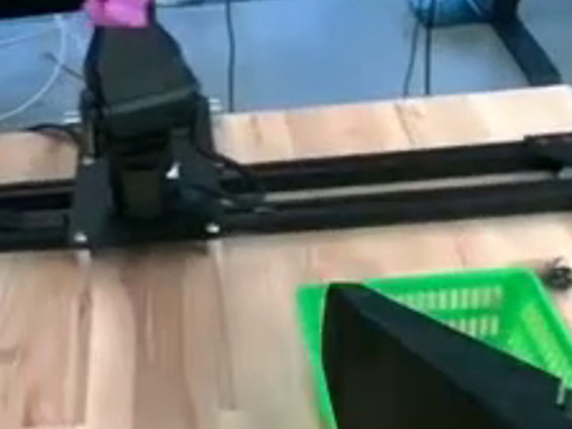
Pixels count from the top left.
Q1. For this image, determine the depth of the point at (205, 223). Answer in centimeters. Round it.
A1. 68 cm or so.

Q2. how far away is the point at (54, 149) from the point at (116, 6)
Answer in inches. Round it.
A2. Looks like 24 in.

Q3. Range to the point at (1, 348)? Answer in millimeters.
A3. 589 mm, roughly.

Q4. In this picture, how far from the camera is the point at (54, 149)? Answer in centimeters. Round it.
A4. The camera is 78 cm from the point at (54, 149).

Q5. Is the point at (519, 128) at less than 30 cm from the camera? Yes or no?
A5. No.

